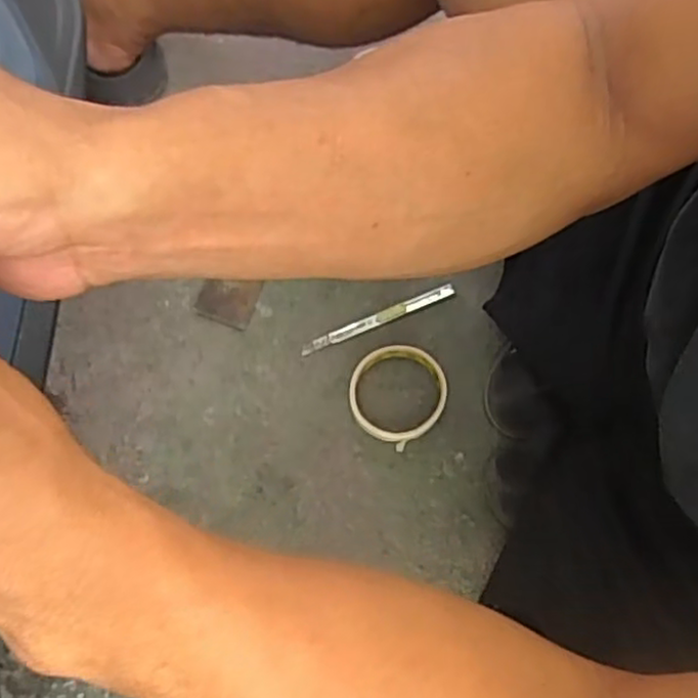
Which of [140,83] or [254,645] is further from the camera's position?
[140,83]

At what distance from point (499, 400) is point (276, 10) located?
0.372 meters

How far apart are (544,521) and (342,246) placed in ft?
1.240

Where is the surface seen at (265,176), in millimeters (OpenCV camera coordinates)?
(-27, -55, 240)

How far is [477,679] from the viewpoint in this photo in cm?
23.4

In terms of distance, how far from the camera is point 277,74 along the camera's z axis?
2.589ft

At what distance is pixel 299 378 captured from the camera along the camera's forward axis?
0.654m

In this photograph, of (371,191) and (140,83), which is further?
(140,83)

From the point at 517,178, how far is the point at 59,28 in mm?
388

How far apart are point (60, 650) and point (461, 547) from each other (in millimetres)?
450

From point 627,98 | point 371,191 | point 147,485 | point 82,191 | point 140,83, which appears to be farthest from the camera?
point 140,83

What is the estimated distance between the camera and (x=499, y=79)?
27.8cm

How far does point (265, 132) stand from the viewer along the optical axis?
23.9 cm

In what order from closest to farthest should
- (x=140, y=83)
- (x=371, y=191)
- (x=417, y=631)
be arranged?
(x=417, y=631), (x=371, y=191), (x=140, y=83)

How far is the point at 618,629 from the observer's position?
1.452ft

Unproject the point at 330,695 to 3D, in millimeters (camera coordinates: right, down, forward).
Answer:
(-6, 107, 215)

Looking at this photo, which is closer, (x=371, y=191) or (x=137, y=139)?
(x=137, y=139)

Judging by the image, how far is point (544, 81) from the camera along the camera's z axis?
0.926 ft

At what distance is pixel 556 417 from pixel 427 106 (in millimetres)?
397

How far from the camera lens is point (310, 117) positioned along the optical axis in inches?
9.82

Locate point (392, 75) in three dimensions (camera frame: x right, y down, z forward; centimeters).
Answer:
(1.6, -10.0, 27.1)

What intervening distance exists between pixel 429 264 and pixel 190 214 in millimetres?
106

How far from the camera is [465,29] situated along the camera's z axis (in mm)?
291
